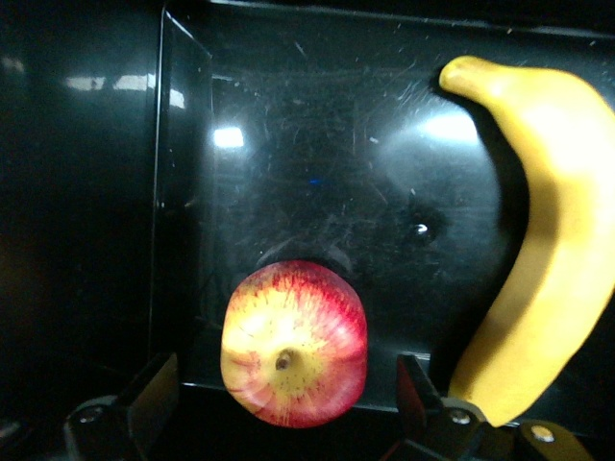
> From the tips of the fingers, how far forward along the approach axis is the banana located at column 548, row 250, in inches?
0.5 in
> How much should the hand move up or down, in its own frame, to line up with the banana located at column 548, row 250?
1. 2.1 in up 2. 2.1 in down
1. 2.1 in up
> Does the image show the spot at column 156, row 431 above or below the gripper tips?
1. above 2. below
2. below
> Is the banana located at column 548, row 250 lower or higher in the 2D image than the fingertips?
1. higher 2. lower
1. higher
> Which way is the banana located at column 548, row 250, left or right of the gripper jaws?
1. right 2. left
1. right
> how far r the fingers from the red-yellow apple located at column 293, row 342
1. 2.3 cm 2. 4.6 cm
1. 2.3 cm
